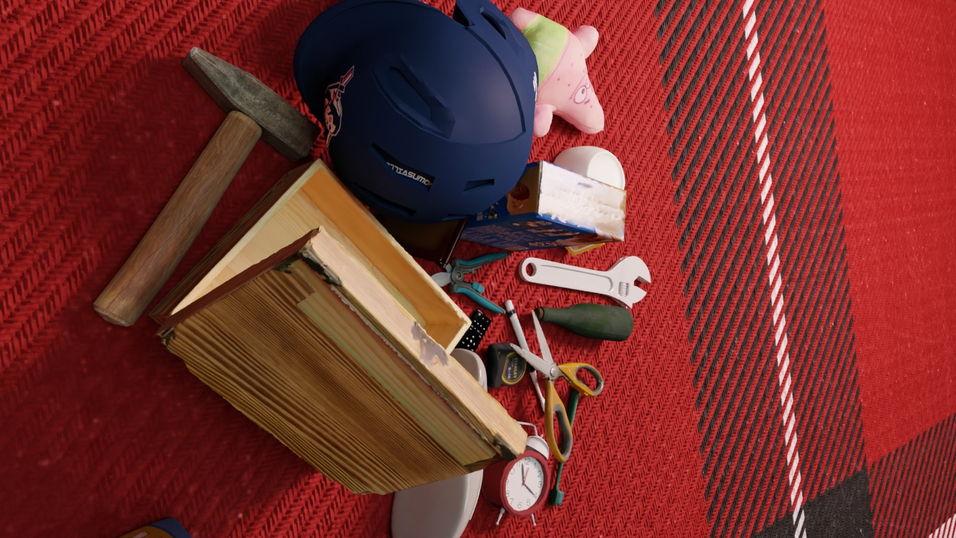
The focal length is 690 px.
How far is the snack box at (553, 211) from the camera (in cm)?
88.4
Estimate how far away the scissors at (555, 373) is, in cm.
99.2
